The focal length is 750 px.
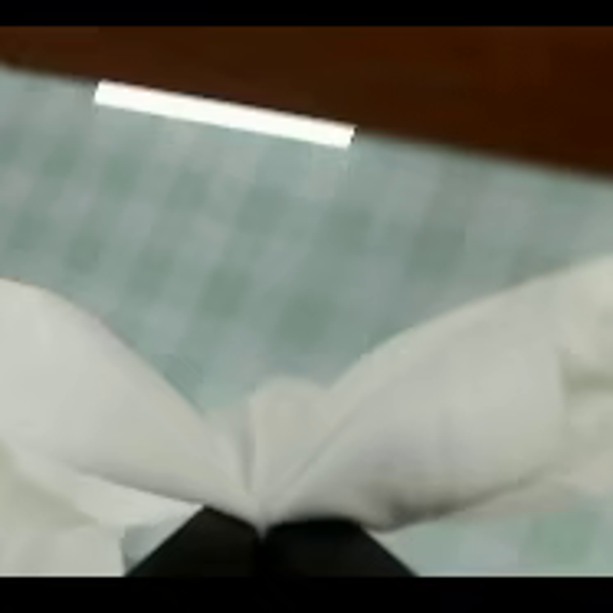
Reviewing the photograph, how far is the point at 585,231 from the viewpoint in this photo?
52.4 cm

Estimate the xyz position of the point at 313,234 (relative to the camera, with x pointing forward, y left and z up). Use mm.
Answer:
(589, -5, 56)

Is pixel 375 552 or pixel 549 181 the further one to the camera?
pixel 549 181

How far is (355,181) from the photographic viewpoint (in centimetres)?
59.0

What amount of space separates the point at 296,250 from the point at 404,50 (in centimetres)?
16.5

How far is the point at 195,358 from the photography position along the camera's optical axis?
0.58 meters

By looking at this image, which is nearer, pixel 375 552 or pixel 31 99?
pixel 375 552

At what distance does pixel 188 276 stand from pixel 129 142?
149 mm

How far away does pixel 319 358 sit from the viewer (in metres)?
0.55

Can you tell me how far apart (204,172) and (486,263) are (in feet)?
0.82

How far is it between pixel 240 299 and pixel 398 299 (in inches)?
4.92

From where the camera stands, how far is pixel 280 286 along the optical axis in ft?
1.92

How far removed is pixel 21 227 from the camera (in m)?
0.65

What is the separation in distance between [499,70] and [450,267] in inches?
5.54

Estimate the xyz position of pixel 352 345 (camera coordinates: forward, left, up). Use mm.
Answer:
(548, -33, -29)

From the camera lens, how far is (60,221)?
0.65 m

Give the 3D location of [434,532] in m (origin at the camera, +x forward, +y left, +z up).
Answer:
(0.481, -0.082, -0.145)

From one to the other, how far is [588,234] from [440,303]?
0.11m

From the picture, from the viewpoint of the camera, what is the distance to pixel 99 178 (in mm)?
653

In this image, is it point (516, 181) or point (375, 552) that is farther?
point (516, 181)

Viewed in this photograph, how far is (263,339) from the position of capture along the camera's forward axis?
0.57 meters
